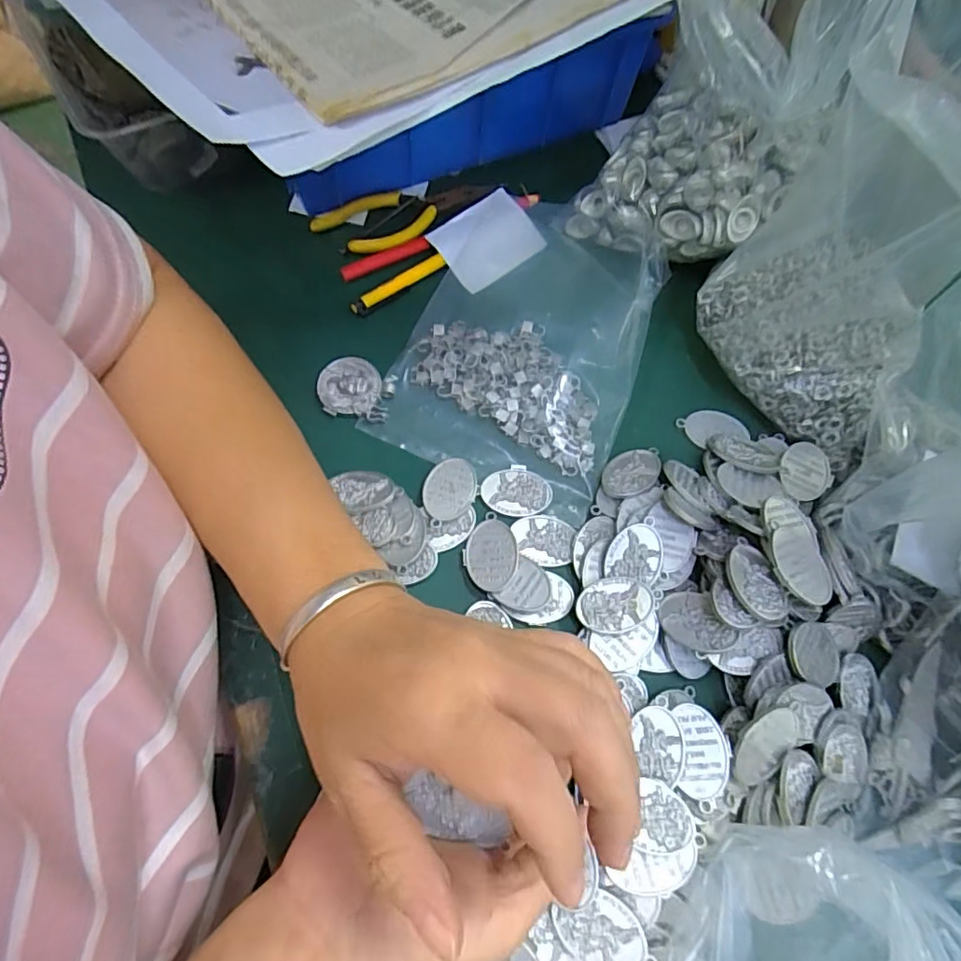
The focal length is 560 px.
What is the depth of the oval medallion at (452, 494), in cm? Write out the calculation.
Edge pixels: (450, 458), (450, 521)
Actual size ≈ 3.7 cm
Size in pixels = 521 - 458 = 63 px
Distance from the camera = focal length × actual size / size in pixels = 560 × 3.7 / 63 = 32.9 cm
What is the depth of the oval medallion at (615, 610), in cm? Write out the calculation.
Edge pixels: (575, 607), (655, 607)
Actual size ≈ 4.4 cm
Size in pixels = 655 - 575 = 80 px
Distance from the camera = focal length × actual size / size in pixels = 560 × 4.4 / 80 = 30.8 cm
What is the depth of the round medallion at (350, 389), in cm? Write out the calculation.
Edge pixels: (316, 389), (383, 389)
Actual size ≈ 4.2 cm
Size in pixels = 383 - 316 = 67 px
Distance from the camera = focal length × actual size / size in pixels = 560 × 4.2 / 67 = 35.1 cm
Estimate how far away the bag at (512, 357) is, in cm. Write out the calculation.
Edge pixels: (553, 204), (439, 463)
Actual size ≈ 18.4 cm
Size in pixels = √((553 - 439)² + (463 - 204)²) = 283 px
Distance from the camera = focal length × actual size / size in pixels = 560 × 18.4 / 283 = 36.4 cm
